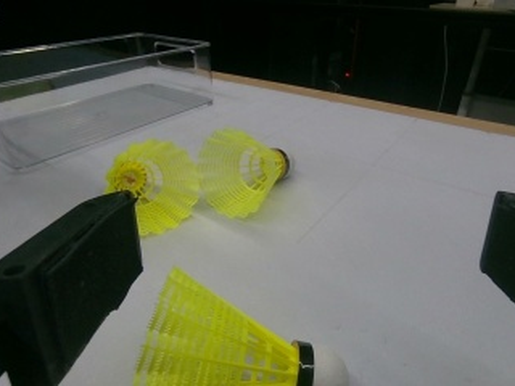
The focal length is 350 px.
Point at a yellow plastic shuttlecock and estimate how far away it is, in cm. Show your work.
Location: (242, 166)
Edges: (219, 212), (255, 140)
Apparent size = √((255 - 219)² + (212 - 140)²) = 80 px
Actual size ≈ 6.0 cm
Distance from the camera = focal length × actual size / apparent size = 350 × 6.0 / 80 = 26.2 cm
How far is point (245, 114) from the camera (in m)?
0.439
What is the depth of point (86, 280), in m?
0.064
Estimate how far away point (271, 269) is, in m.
0.215
